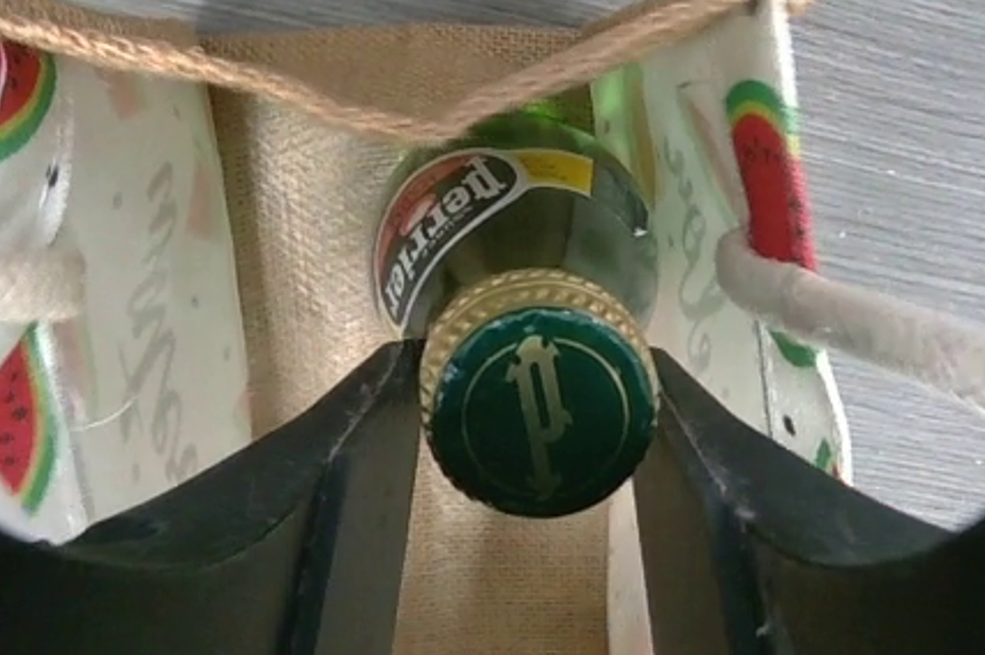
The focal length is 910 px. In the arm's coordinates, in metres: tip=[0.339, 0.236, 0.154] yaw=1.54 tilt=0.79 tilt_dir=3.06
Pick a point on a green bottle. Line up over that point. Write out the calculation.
Green bottle: at (534, 390)
Where the gripper would land: (521, 365)
Offset right in the picture ≈ 0.000 m
Offset up in the picture ≈ 0.007 m (measured in the arm's xy plane; from this camera angle, the point appears below the landing spot)
Picture right, in the arm's axes = (cos(yaw), sin(yaw)) = (cos(1.54), sin(1.54)) = (0.031, 1.000)
Picture up, in the arm's axes = (-sin(yaw), cos(yaw)) = (-1.000, 0.031)
Move = offset right × picture right + offset up × picture up = 0.000 × (0.031, 1.000) + 0.007 × (-1.000, 0.031) = (-0.007, 0.000) m
New position = tip + move = (0.339, 0.236) + (-0.007, 0.000) = (0.332, 0.236) m
Length of the move = √((-0.007)² + 0.000²) = 0.007 m
Lined up to begin with (within 0.02 m)? 0.007 < 0.02, so yes
